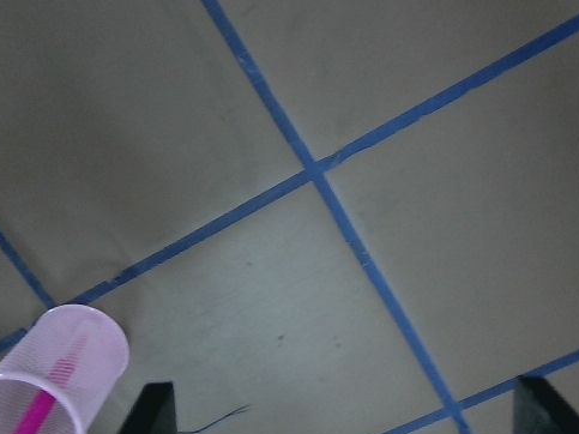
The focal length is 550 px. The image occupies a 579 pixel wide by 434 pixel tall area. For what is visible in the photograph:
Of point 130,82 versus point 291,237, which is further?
point 291,237

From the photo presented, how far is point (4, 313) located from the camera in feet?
1.57

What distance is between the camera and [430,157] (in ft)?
1.32

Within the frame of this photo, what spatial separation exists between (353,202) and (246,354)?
6.40 inches

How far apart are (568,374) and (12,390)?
0.45 m

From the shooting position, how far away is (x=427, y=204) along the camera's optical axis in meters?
0.41

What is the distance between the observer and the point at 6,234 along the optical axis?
45.0 cm

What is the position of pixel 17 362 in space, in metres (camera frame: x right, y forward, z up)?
(-0.189, 0.395, -0.101)

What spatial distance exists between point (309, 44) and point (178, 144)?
122 mm

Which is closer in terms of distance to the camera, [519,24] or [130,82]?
[519,24]

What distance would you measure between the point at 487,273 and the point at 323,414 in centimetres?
18.8

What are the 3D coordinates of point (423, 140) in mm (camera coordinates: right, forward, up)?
(97, 397, 55)

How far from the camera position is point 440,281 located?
1.434ft

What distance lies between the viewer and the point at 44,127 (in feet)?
1.36

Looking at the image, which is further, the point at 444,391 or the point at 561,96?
the point at 444,391

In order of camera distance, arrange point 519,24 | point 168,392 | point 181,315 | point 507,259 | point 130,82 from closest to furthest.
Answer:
point 168,392, point 519,24, point 130,82, point 507,259, point 181,315

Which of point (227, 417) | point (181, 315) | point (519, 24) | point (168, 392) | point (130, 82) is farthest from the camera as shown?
point (227, 417)

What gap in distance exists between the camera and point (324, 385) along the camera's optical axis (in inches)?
18.93

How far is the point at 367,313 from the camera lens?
0.45 meters

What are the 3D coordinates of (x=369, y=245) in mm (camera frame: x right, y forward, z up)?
(62, 430, -22)

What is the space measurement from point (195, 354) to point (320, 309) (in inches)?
4.51

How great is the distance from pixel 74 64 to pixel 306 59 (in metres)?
0.17

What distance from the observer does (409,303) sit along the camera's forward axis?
446 mm
